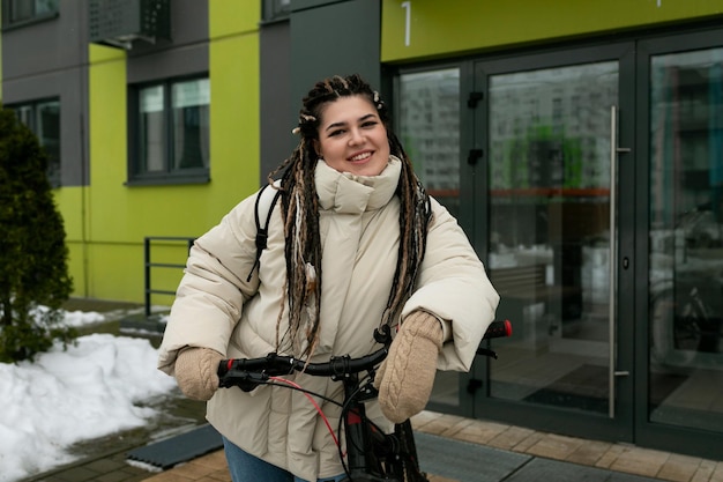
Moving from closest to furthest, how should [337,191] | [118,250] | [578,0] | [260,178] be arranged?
[337,191] → [578,0] → [260,178] → [118,250]

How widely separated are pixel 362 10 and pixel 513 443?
3381 mm

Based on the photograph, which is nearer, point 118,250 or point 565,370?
point 565,370

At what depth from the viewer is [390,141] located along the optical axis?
2389 millimetres

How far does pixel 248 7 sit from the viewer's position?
8.95 m

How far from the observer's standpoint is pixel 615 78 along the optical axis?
4.72m

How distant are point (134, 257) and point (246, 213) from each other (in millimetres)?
8873

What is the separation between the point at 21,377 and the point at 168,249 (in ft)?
15.3

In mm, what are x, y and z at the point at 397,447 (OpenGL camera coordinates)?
(107, -611, -2127)

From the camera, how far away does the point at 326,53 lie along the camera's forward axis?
5789mm

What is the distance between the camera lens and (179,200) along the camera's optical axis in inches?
389

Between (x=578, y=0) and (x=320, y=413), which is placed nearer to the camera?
(x=320, y=413)

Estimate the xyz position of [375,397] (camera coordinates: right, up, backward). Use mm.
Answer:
(41, -438, -2021)

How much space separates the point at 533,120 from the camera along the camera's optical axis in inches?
202

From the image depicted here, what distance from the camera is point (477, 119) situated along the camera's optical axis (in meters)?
5.27

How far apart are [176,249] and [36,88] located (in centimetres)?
407

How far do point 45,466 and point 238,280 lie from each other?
2.82 m

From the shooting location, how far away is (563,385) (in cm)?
506

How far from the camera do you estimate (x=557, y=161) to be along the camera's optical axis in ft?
16.6

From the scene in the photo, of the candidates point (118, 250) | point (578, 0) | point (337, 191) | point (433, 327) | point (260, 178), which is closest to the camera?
point (433, 327)

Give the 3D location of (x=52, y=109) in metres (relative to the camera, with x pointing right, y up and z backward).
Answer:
(-4.99, 2.13, -11.63)

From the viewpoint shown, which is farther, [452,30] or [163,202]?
[163,202]

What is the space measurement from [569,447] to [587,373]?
1.76 ft
